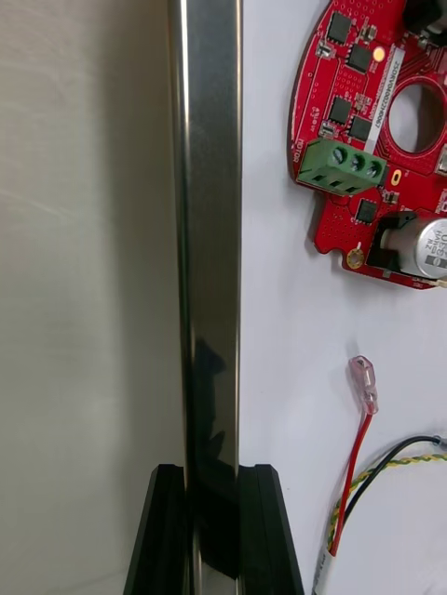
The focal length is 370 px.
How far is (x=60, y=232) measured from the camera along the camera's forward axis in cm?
10.4

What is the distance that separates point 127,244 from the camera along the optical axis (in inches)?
4.36

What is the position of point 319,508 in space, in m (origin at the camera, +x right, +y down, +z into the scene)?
(0.049, 0.098, 0.170)

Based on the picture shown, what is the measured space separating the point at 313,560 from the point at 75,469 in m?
0.13

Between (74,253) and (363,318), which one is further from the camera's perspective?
(363,318)

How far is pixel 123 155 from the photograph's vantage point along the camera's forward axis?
0.10 m

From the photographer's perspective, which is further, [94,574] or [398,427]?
[398,427]

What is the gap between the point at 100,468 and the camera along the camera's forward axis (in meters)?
0.13

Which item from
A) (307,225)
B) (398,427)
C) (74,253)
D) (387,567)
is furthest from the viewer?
(387,567)

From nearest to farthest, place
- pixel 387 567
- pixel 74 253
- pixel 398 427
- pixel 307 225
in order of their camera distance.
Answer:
pixel 74 253
pixel 307 225
pixel 398 427
pixel 387 567

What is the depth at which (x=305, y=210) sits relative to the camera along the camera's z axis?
12.7 cm

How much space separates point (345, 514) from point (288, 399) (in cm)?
8.2

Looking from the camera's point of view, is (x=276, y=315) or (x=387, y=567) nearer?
(x=276, y=315)

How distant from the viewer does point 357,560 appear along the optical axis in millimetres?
188

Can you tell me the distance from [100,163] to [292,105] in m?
0.06

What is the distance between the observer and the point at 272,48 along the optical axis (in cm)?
10.9

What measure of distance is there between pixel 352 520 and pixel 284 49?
20.3cm

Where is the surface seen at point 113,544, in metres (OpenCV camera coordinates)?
(-0.039, 0.095, 0.139)

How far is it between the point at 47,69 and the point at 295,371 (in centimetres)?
12.6

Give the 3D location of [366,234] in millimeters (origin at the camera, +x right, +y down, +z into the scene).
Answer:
(56, -23, 136)

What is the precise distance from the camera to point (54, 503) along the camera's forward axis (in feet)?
0.42

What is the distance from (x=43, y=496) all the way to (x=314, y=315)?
11.6 centimetres

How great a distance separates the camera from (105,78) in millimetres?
97
